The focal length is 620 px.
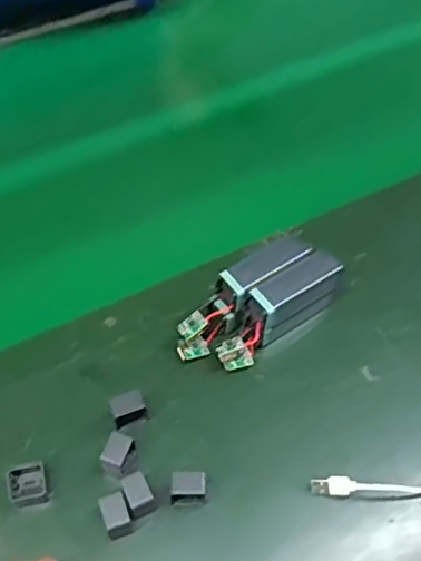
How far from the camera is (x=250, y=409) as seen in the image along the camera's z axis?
0.47 m

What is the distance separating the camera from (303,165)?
0.93 metres

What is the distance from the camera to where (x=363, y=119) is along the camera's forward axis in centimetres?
92.0

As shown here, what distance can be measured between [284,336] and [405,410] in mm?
108

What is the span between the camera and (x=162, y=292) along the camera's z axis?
527 millimetres

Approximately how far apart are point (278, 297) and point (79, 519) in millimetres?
220

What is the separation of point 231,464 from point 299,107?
599 mm

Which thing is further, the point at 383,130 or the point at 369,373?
the point at 383,130

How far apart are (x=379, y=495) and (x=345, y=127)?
612 mm

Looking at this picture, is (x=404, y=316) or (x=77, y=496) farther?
(x=404, y=316)

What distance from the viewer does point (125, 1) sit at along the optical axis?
810 mm

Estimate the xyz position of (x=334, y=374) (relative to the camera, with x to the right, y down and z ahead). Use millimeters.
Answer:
(97, 75, 488)

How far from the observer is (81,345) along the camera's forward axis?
48.3cm

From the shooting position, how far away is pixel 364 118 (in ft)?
3.02

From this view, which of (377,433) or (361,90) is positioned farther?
(361,90)

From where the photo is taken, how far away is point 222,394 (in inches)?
18.44

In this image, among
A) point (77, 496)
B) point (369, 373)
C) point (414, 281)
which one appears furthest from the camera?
point (414, 281)

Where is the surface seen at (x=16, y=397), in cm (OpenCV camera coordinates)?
(-14.9, 9.1, 46.8)

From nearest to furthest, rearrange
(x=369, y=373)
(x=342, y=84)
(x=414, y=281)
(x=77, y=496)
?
1. (x=77, y=496)
2. (x=369, y=373)
3. (x=414, y=281)
4. (x=342, y=84)

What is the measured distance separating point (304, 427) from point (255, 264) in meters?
0.13

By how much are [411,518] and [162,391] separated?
198 mm

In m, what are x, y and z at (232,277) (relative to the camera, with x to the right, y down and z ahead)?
(0.016, -0.001, 0.474)

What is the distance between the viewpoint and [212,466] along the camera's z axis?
0.44m
